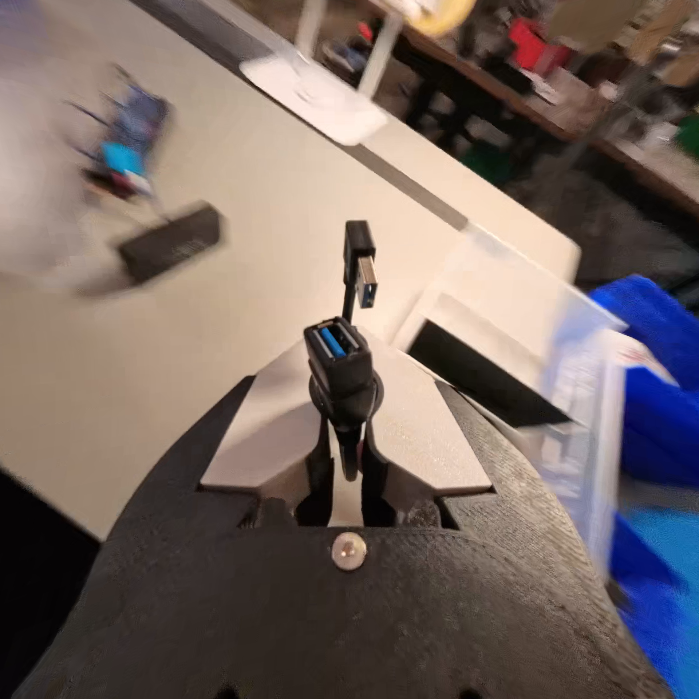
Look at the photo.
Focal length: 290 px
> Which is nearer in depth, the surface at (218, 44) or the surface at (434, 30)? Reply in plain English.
The surface at (434, 30), it seems.
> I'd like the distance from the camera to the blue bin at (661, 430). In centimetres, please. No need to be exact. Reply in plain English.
Somewhere near 43 cm.
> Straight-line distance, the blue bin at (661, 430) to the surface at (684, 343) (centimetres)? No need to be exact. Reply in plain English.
Around 20 cm, point to point.
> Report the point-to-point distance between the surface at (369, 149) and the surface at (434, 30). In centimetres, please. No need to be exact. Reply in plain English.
Approximately 17 cm.
